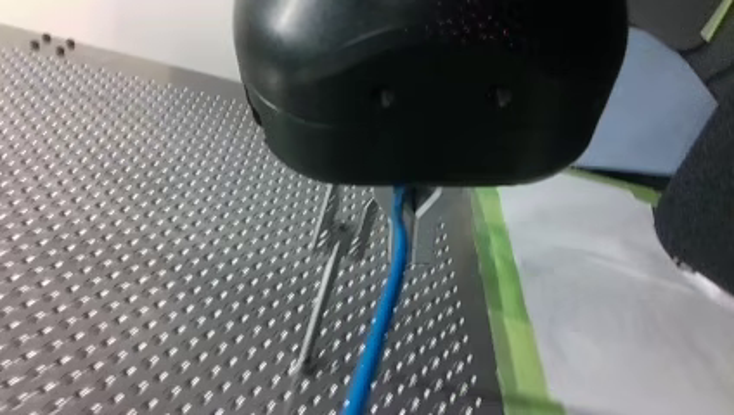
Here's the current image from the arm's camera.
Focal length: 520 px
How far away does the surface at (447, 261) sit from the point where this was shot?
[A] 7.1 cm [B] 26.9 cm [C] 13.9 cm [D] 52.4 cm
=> D
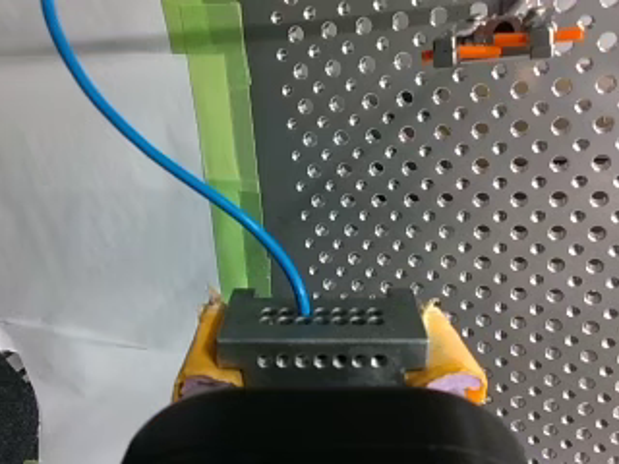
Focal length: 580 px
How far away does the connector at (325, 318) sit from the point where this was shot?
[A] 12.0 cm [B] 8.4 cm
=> A
